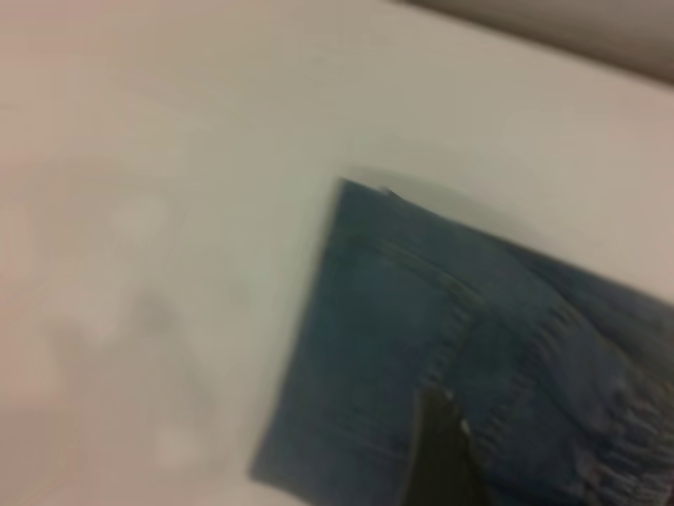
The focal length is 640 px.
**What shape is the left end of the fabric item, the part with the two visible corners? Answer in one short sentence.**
It is squared off, with a fairly straight edge between the two corners.

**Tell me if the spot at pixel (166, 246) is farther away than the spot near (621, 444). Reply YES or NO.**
YES

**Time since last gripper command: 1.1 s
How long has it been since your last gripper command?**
It has been 1.1 s since my last gripper command.

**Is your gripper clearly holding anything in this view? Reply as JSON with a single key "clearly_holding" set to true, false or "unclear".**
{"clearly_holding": "unclear"}

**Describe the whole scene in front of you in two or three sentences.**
A dark blue piece of denim-like clothing with visible seams lies on a pale, plain surface, running out of view at the lower right. A dark, blurry shape sticks up at the bottom edge, and a greyish band crosses the top right corner. The image is somewhat blurry, with a pinkish tint on the left.

